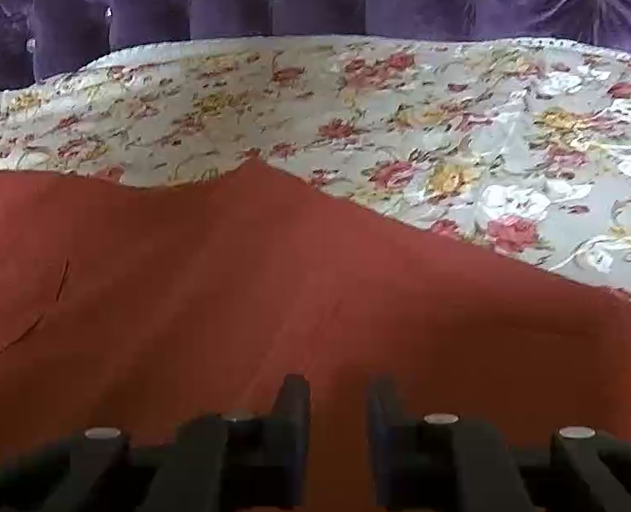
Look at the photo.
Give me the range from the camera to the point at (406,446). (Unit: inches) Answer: 3.7
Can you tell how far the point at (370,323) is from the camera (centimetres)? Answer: 21.6
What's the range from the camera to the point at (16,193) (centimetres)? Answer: 34.8
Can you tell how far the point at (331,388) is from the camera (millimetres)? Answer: 197
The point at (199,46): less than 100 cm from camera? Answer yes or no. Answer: yes
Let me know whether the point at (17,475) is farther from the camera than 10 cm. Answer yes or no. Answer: no
